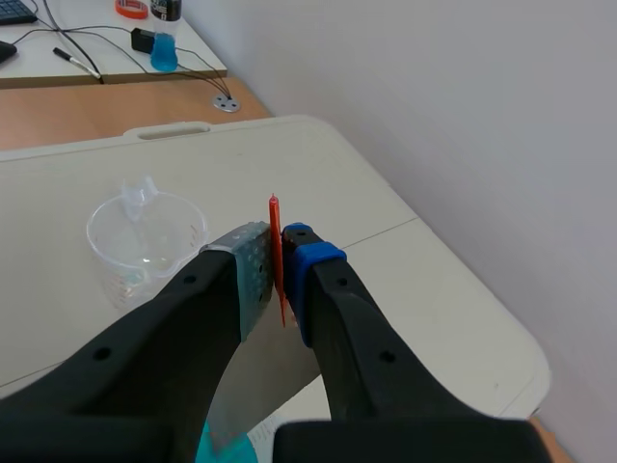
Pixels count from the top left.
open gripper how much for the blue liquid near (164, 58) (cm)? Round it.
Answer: Around 6 cm across.
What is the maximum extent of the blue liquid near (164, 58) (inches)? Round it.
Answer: About 3 in.
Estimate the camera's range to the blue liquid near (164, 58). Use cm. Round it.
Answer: 98 cm or so.
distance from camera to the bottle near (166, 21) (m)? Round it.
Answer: Roughly 0.91 m.
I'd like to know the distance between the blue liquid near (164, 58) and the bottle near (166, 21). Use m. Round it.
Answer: Straight line: 0.10 m.
